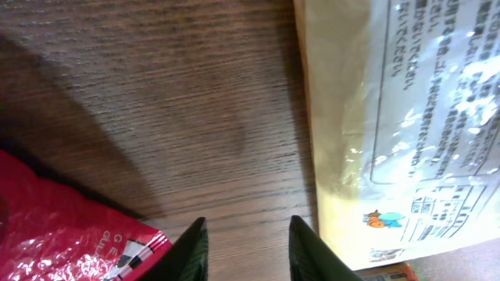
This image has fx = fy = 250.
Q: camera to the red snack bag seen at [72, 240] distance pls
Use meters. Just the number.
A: 0.085
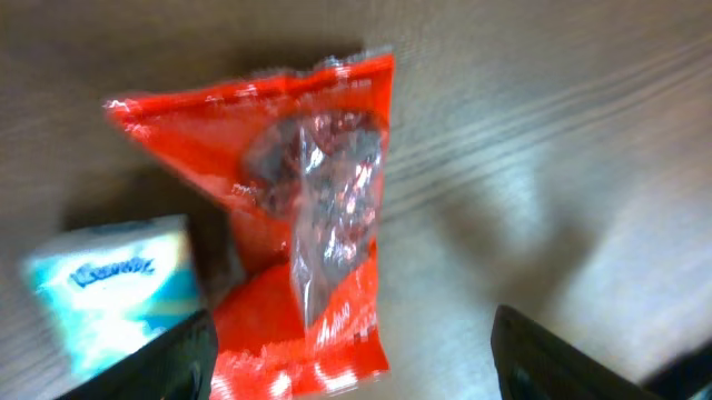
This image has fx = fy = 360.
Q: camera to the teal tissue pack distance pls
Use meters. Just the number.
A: 0.131
